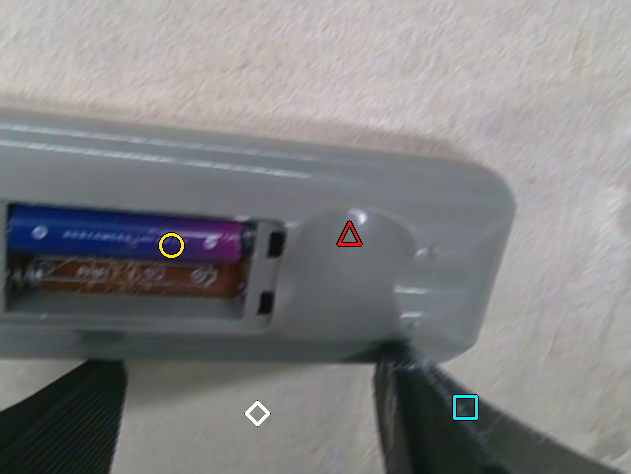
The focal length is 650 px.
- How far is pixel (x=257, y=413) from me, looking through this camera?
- 16.4 centimetres
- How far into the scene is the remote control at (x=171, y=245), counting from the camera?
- 12.1 centimetres
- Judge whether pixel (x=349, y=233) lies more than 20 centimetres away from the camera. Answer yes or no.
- No
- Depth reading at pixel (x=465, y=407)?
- 10.7 centimetres
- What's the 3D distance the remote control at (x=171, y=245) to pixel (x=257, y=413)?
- 6.3 centimetres
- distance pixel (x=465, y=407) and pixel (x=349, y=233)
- 4.1 centimetres
